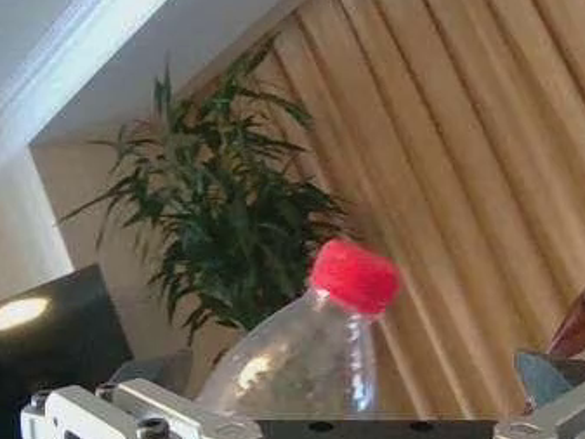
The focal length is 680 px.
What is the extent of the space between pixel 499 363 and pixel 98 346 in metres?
1.496

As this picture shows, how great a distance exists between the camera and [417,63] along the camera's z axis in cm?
258.6

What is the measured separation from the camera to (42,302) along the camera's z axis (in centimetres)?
249.0

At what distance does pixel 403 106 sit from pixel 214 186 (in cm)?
83.0

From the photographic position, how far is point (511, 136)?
2.395 meters

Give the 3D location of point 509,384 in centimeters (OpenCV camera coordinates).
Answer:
(81.1, 61.6, 251.4)

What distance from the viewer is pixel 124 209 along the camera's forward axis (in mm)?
3026

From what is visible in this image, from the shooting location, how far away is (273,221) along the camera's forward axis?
2.260 meters

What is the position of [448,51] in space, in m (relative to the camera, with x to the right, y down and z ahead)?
(0.583, -0.630, 2.502)

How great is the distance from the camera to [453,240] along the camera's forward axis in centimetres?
259.3

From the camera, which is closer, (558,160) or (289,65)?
(558,160)

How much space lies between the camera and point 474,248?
2547 millimetres

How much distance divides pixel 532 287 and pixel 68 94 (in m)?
1.879

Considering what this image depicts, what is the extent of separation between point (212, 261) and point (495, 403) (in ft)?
4.010

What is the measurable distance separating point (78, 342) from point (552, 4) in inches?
80.46

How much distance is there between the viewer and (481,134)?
246.7 centimetres

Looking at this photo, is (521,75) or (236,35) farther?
(236,35)

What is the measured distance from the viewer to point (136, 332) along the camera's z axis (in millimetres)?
2894

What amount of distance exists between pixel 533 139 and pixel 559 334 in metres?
0.780

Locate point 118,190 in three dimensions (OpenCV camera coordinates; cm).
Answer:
(-63.8, -11.0, 253.3)

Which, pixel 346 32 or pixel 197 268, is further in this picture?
pixel 346 32
